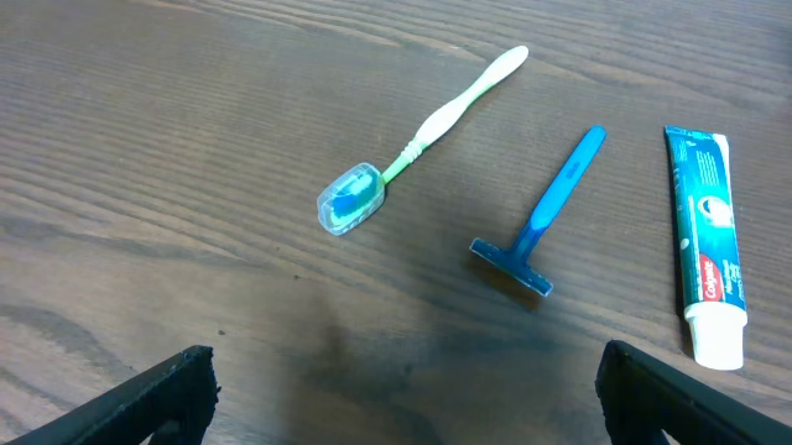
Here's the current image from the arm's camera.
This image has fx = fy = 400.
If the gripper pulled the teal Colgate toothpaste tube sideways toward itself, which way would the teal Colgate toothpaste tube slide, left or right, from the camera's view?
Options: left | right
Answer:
left
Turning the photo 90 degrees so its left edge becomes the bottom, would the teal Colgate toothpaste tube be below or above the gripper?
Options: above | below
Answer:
above
